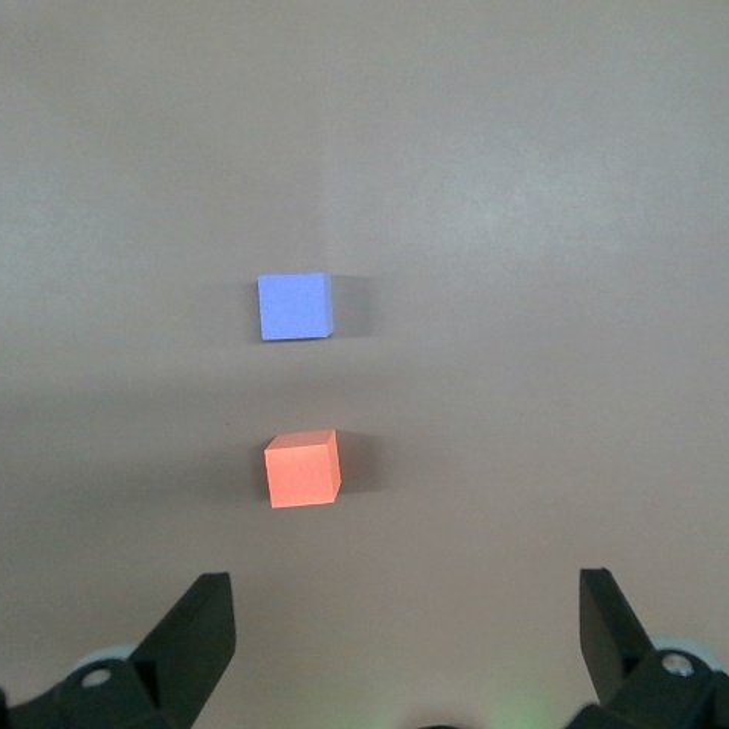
Distance, please: fingertips to the blue block at <295, 299>. (in centimeters) Tell me briefly. Something like 42.8 cm.
Distance between end-effector fingertips and the orange block at <301, 459>? (in centimeters) Tell me briefly. Looks like 43.4 cm.
